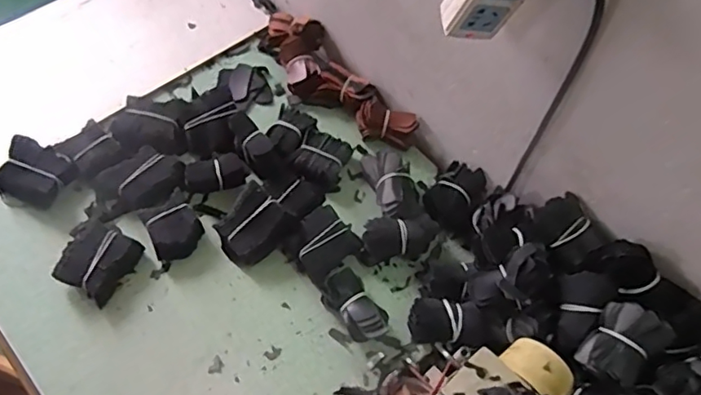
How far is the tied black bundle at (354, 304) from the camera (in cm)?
60.9
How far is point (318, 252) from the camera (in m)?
0.630
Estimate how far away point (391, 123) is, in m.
0.712
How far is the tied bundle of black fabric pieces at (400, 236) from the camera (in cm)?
65.9
